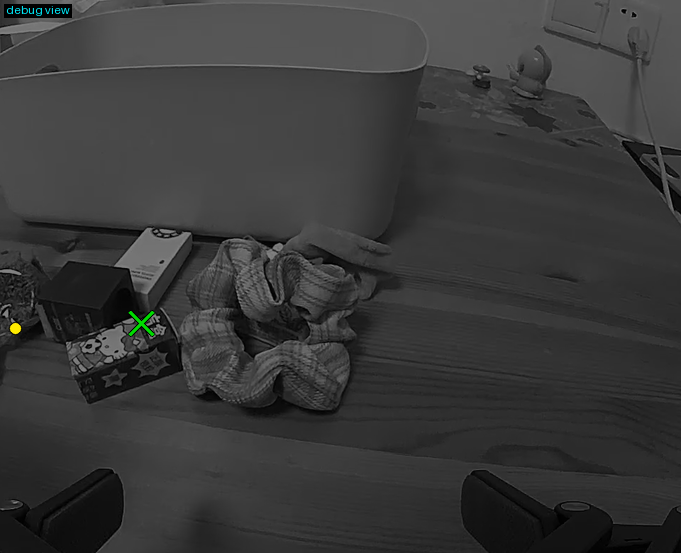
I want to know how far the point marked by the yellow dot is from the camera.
About 24.1 centimetres

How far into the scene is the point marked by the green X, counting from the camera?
About 23.6 centimetres

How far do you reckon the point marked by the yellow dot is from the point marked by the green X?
About 7.7 centimetres

